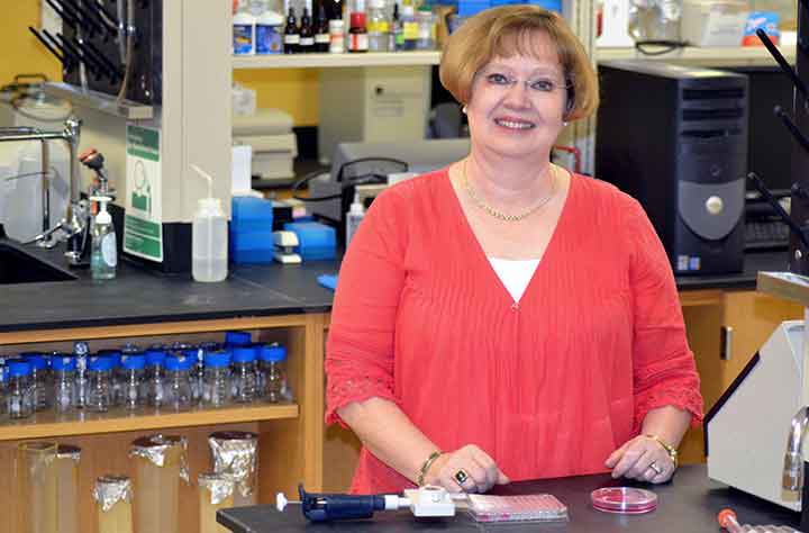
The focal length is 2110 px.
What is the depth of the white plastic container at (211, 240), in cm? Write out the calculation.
Endpoints: (209, 197), (209, 282)
Real size ≈ 19.8 cm
Apparent size = 282 - 197 = 85 px
Depth = focal length * real size / apparent size = 2110 * 19.8 / 85 = 491.5 cm
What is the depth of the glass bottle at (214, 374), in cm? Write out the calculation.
Endpoints: (216, 350), (216, 406)
Real size ≈ 12.5 cm
Apparent size = 406 - 350 = 56 px
Depth = focal length * real size / apparent size = 2110 * 12.5 / 56 = 471.0 cm
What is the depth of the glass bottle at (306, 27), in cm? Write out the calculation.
Endpoints: (306, 8), (306, 53)
Real size ≈ 11.6 cm
Apparent size = 53 - 8 = 45 px
Depth = focal length * real size / apparent size = 2110 * 11.6 / 45 = 543.9 cm
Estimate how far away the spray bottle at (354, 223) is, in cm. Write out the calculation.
Endpoints: (358, 191), (346, 248)
Real size ≈ 14.6 cm
Apparent size = sqrt((358 - 346)^2 + (248 - 191)^2) = 58 px
Depth = focal length * real size / apparent size = 2110 * 14.6 / 58 = 531.1 cm
